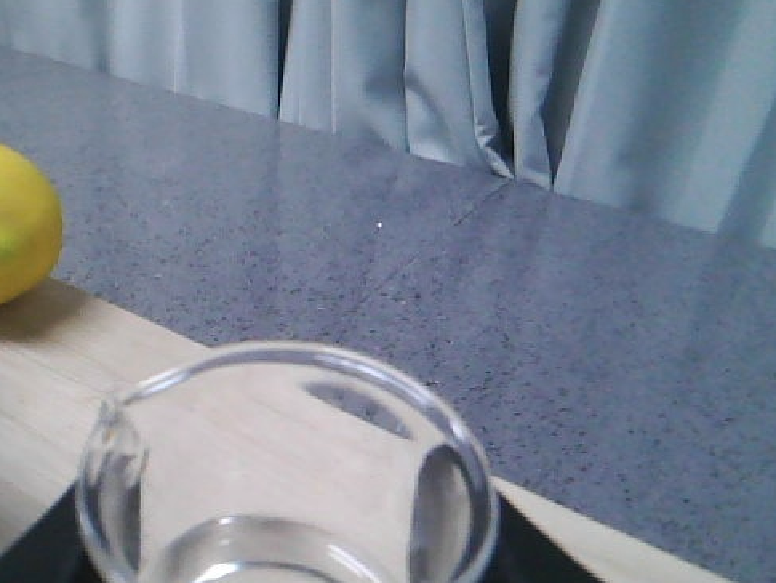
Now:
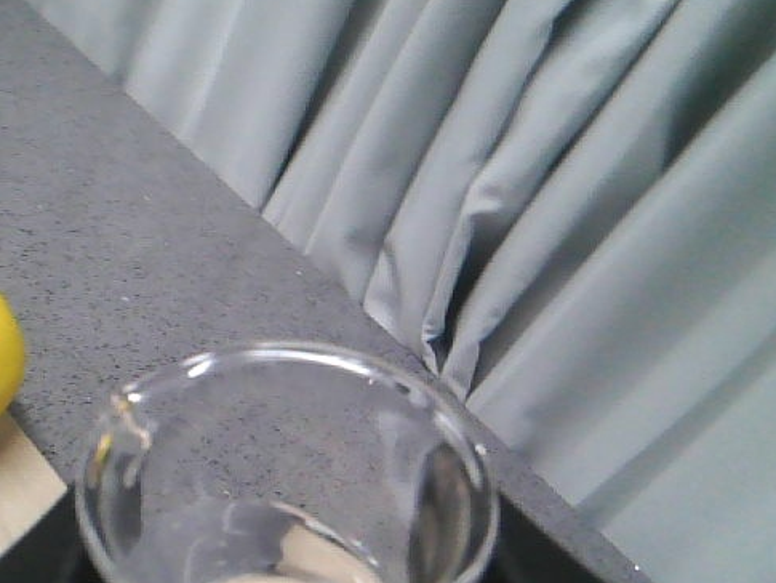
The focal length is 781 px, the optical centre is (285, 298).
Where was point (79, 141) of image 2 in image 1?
[78, 115]
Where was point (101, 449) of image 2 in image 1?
moved
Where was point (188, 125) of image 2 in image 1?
[178, 75]
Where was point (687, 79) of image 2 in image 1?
out of view
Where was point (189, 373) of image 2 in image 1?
moved
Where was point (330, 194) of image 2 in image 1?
[331, 53]
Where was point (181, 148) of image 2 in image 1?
[180, 95]
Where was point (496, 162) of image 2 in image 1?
out of view
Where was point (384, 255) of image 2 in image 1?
[410, 90]
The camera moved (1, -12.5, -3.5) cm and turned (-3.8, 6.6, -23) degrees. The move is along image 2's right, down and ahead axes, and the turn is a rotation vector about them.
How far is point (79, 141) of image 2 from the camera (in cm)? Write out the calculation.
Same point in image 1: (78, 115)
Lens distortion: small
Corrected for the turn = (78, 115) rotated by (3.8, -6.6, 23) degrees = (80, -35)
Parallax in y = -35 - 141 = -176 px
Pixels from centre = -35 - 298 = -333 px
Depth = (focal length * move down - pixels from centre * move ahead) / parallax = (781 * (-12.5) - (-333) * (-3.5)) / (-176) = (-9762.5 - 1165.5) / (-176) = -10928 / (-176) = 62.1 cm
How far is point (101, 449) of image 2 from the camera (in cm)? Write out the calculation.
Same point in image 1: it moved, so can't triangulate
Estimated depth ≈ 10.3 cm
